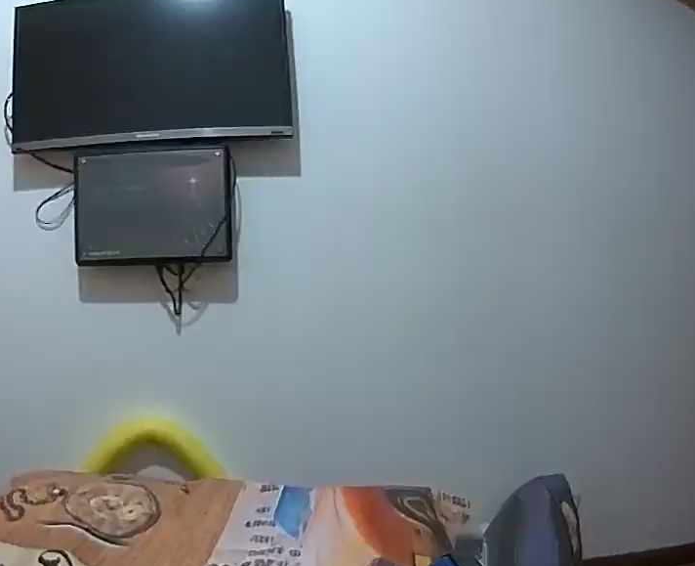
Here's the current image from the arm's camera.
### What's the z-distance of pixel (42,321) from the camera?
The depth is 1.44 metres.

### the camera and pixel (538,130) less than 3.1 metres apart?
yes

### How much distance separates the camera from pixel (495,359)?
It's 1.65 metres away.

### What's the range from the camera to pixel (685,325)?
1.78 metres, roughly.

